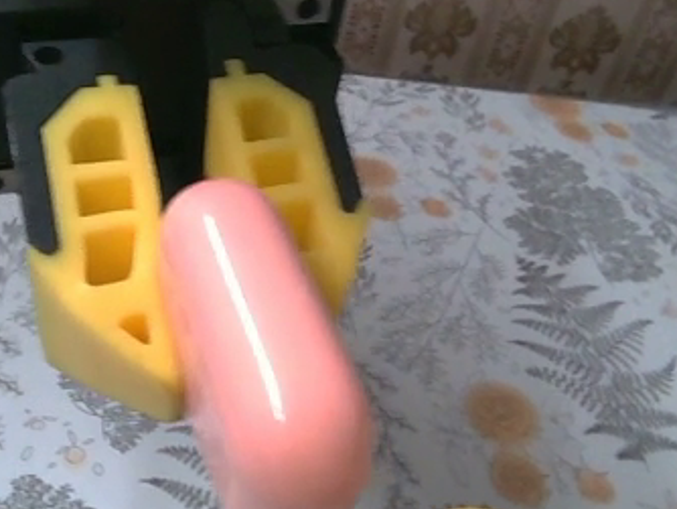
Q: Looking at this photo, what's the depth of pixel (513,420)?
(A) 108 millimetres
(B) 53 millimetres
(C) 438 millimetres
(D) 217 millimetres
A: C
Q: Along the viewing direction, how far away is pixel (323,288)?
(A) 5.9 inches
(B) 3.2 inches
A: A
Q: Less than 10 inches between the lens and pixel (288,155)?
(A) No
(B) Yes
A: B
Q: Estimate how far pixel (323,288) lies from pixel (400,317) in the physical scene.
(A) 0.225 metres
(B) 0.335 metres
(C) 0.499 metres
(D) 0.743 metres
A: B
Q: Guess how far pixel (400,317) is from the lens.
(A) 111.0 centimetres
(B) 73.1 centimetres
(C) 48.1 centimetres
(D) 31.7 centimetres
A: C
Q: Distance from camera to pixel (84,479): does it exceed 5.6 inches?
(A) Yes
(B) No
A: A
